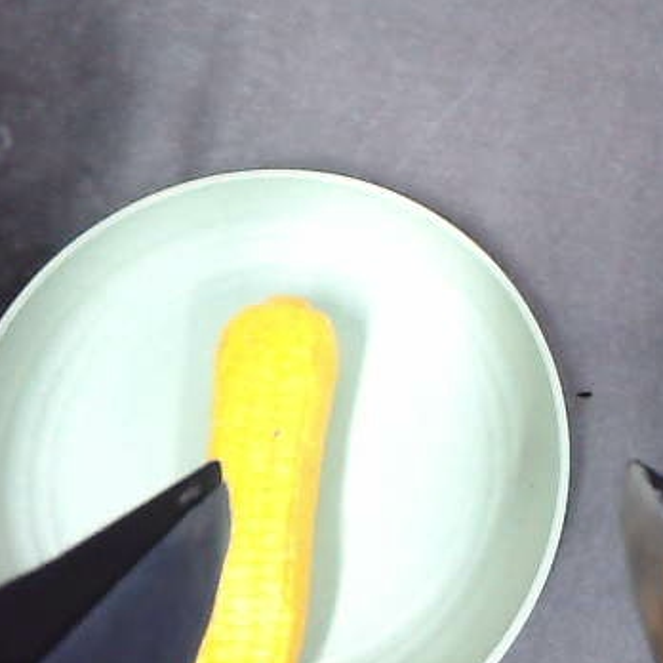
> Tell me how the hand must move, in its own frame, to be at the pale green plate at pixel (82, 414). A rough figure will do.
120 mm left, 68 mm down, 154 mm forward.
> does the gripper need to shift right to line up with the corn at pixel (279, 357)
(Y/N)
N.
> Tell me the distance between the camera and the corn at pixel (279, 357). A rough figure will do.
274 mm.
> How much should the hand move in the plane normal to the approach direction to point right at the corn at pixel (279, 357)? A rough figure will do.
47 mm left, 39 mm down.
